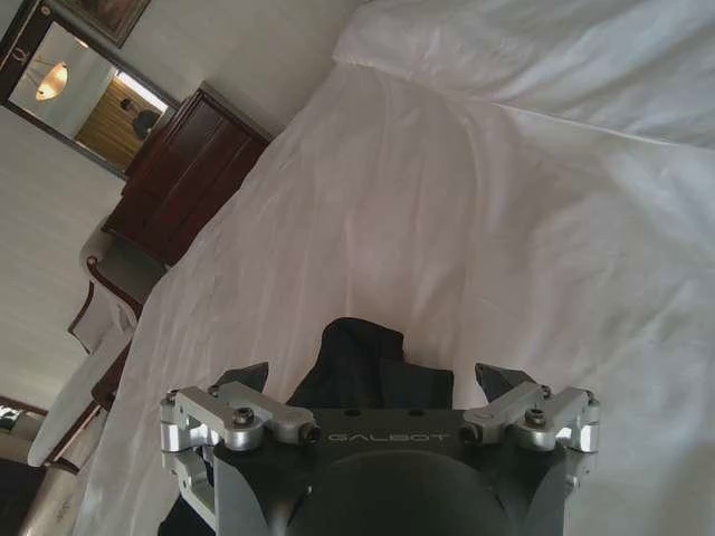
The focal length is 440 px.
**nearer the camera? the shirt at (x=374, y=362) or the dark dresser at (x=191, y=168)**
The shirt is in front.

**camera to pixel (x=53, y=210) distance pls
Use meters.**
That's 3.20 m.

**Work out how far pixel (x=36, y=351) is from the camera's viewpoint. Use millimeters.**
About 3673 mm.

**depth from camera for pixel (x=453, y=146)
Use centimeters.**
59 cm.

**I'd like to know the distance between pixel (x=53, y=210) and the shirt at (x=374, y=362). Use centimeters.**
That's roughly 358 cm.

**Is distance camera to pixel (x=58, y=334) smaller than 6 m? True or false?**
true

